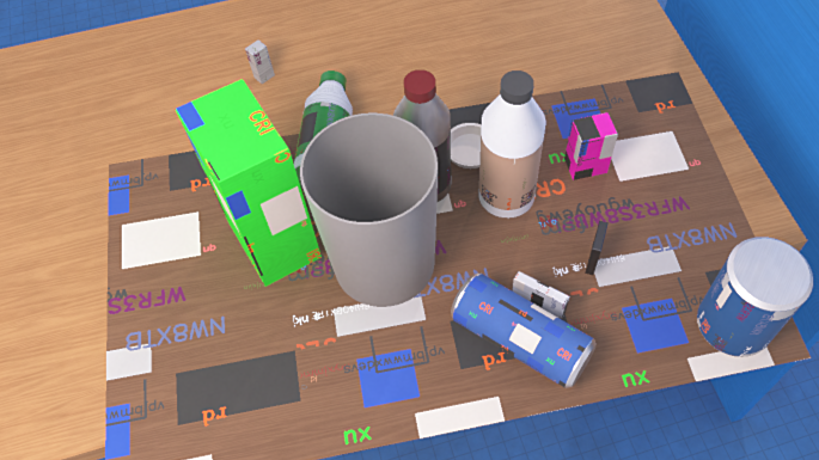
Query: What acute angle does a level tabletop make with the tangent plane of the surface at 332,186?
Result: 88 degrees.
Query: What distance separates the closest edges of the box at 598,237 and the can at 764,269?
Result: 108 mm.
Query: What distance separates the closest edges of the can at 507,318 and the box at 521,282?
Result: 9 mm.
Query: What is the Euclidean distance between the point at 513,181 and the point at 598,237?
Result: 100 mm.
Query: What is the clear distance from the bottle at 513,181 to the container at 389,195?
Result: 67 mm.
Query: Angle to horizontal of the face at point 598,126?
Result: 0 degrees.
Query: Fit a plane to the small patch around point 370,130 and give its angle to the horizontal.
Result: 88 degrees.
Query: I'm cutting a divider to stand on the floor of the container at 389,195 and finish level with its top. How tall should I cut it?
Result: 165 mm.
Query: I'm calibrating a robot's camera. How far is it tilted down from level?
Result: 58 degrees.
